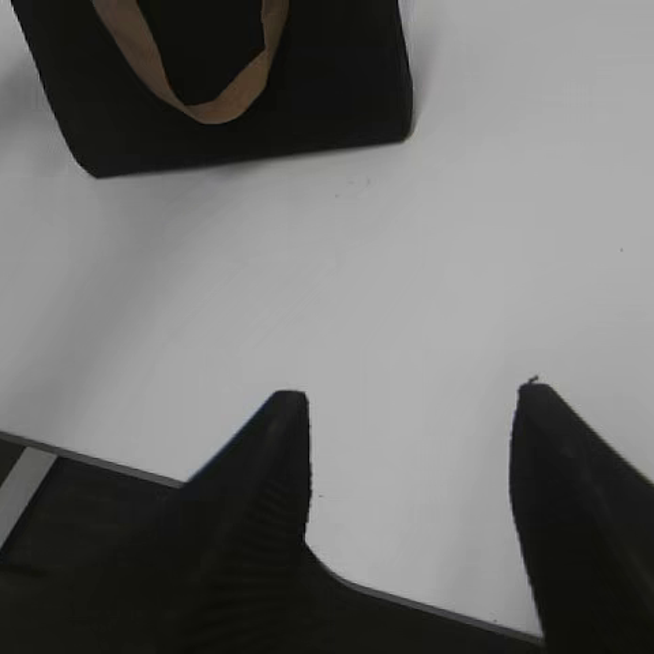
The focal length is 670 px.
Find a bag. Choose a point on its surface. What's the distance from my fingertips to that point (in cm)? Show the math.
Where the fingertips would meet: at (413, 442), depth ≈ 12.1 cm
Bag: at (322, 68), depth ≈ 39.7 cm
Forward = object depth − fingertip depth = 39.7 − 12.1 = 27.6 cm
Right of the fingertips ≈ -5.7 cm
Down from the fingertips ≈ -16.4 cm
Straight-line distance = √(forward² + right² + down²) = √(27.6² + (-5.7)² + (-16.4)²) = 32.6 cm
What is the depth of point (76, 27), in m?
0.398
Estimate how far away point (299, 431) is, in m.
0.105
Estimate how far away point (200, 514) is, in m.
0.079
